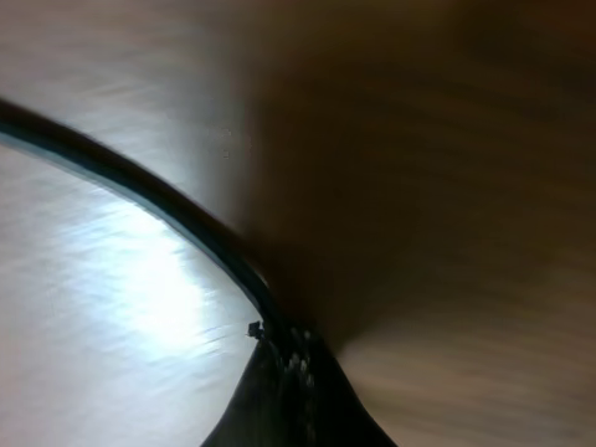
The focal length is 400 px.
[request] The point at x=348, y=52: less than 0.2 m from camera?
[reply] yes
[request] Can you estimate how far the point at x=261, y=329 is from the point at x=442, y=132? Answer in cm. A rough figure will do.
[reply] approximately 6 cm
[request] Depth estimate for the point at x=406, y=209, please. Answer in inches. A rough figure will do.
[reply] approximately 3 in
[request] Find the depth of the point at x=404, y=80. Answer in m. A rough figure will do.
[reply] approximately 0.07 m
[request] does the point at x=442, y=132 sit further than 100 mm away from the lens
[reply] no
